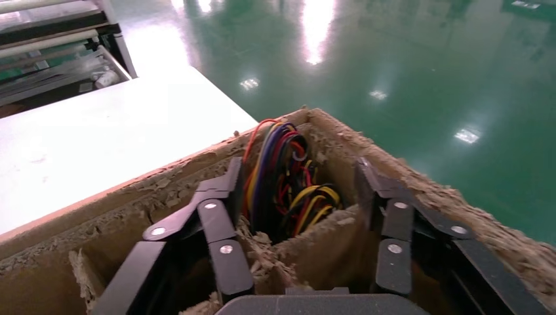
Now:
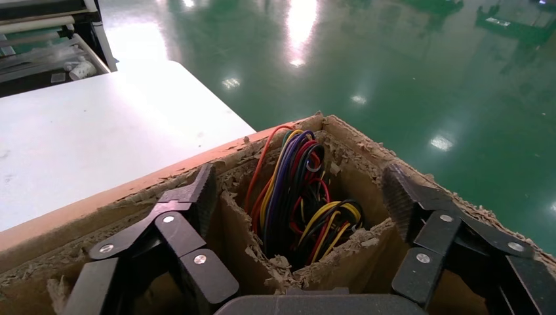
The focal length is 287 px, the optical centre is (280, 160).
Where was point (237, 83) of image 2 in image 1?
[255, 83]
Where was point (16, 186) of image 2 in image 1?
[51, 185]
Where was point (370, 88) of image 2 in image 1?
[390, 82]
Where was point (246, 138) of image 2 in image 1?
[236, 132]
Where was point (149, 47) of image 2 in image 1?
[169, 53]
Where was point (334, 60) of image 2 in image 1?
[350, 55]
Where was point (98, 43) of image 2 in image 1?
[119, 53]
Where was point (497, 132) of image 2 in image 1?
[525, 122]
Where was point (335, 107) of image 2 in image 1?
[352, 103]
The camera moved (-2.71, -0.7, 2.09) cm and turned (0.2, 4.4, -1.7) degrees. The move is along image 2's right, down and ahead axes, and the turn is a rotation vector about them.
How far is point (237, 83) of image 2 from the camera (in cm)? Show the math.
Match in image 1: (255, 83)
Lens distortion: small
Corrected for the turn = (255, 83) rotated by (-0.2, -4.4, 1.7) degrees = (235, 82)
Disparity in x = 235 - 237 = -2 px, too small to triangulate
Depth ≈ 200.4 cm
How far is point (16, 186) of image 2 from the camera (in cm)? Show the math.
Match in image 1: (51, 185)
Lens distortion: small
Corrected for the turn = (51, 185) rotated by (-0.2, -4.4, 1.7) degrees = (12, 180)
Disparity in y = 180 - 186 = -6 px, too small to triangulate
Depth ≈ 48.1 cm
